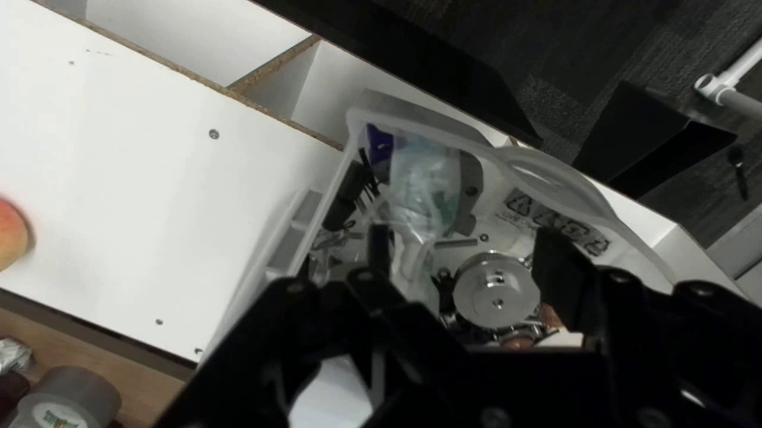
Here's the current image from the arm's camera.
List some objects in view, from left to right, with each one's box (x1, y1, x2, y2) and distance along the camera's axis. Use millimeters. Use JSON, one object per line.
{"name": "gray tape roll", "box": [8, 366, 121, 428], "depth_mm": 587}
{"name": "black plastic part", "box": [255, 0, 541, 148], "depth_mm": 710}
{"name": "black plastic part", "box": [322, 162, 373, 231], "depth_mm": 199}
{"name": "clear plastic bag", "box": [387, 132, 461, 243], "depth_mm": 175}
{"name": "black plastic part", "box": [432, 272, 456, 314], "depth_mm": 229}
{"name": "round silver metal part", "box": [452, 253, 540, 329], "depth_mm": 221}
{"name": "black plastic part", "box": [572, 81, 736, 199], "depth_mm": 895}

